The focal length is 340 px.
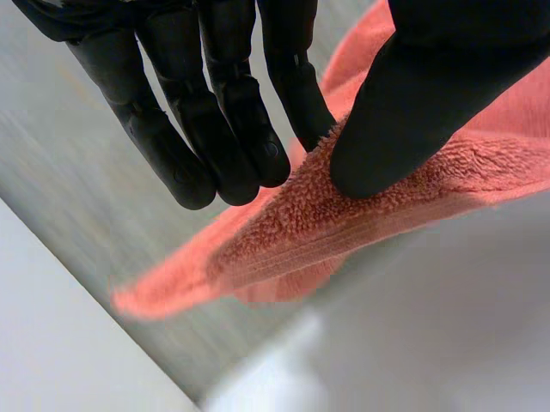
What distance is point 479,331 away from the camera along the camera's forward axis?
1.186ft

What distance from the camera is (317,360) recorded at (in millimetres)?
491

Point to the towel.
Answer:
(344, 233)

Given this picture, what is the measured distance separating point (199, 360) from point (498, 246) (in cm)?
53.4

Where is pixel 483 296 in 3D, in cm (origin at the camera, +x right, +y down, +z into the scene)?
(24.5, 10.4, 39.5)

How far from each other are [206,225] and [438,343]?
401mm

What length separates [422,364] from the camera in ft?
1.221

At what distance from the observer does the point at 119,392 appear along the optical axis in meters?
0.501

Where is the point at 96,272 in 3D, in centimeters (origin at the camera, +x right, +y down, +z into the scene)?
(-31.8, 11.3, 59.5)

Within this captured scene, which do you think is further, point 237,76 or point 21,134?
point 21,134

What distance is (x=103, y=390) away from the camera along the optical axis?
18.95 inches

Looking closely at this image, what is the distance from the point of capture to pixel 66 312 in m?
0.523

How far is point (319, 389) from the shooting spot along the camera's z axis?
438 millimetres

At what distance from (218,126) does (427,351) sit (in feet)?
1.234

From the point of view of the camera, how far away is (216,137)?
124 mm

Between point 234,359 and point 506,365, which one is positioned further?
point 234,359

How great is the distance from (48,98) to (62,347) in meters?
0.393

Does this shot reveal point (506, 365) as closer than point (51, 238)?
Yes
